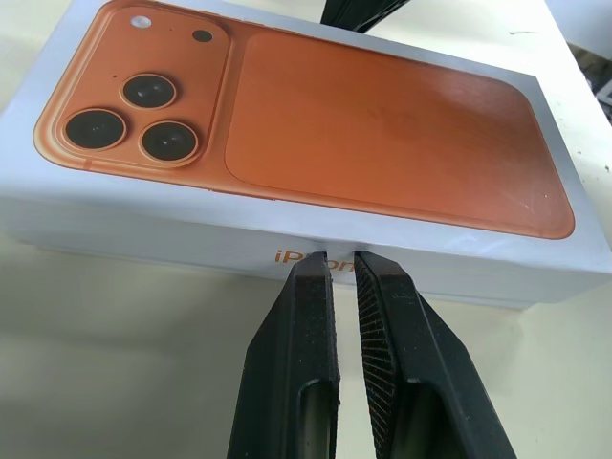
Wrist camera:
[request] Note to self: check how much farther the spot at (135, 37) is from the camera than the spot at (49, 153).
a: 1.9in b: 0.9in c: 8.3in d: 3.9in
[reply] b
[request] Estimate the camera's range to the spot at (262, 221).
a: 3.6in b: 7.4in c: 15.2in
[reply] a
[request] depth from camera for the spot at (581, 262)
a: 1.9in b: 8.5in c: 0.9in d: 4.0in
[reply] d
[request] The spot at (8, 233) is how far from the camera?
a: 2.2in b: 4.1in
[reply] b
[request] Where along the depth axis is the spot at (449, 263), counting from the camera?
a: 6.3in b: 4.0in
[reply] b
